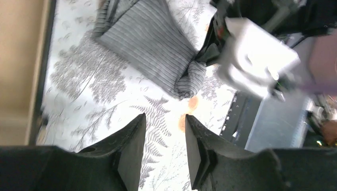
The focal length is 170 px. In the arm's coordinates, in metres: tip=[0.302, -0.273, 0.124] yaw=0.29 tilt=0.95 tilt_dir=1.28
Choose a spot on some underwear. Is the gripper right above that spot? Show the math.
Underwear: pixel (147, 43)
Going straight down, the gripper lands at: (117, 102)
Offset right in the picture ~ 0.047 m
Offset up in the picture ~ 0.084 m
Picture right, in the arm's axes = (cos(yaw), sin(yaw)) = (cos(0.29), sin(0.29)) = (0.958, 0.286)
Picture up, in the arm's axes = (-sin(yaw), cos(yaw)) = (-0.286, 0.958)
Move = offset right * picture right + offset up * picture up = 0.047 * (0.958, 0.286) + 0.084 * (-0.286, 0.958) = (0.021, 0.094) m
New position = tip + move = (0.302, -0.273) + (0.021, 0.094) = (0.323, -0.179) m
Length of the move = sqrt(0.021**2 + 0.094**2) = 0.096 m
Lined up (within 0.02 m)? 0.096 >= 0.02, so no
